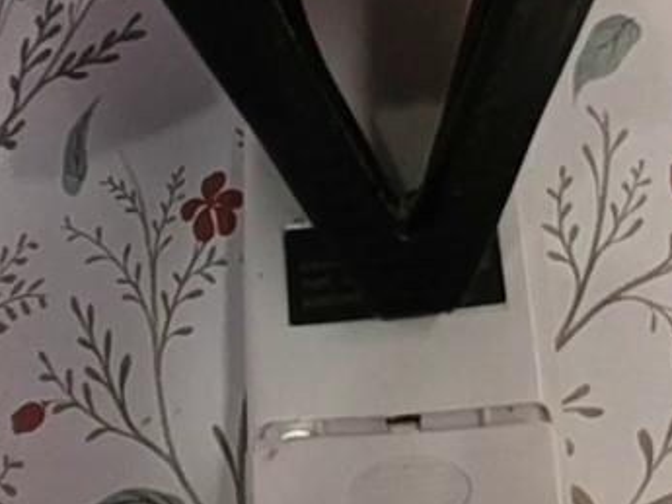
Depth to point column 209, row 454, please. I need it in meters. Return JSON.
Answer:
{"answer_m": 0.126}
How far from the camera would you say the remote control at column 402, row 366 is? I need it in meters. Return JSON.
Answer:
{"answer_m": 0.107}
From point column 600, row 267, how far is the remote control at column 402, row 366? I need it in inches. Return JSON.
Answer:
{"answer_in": 1.9}
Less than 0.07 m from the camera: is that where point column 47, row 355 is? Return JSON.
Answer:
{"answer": false}
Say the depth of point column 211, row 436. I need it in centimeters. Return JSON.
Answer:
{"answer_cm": 12.7}
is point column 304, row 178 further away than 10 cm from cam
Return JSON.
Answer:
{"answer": false}
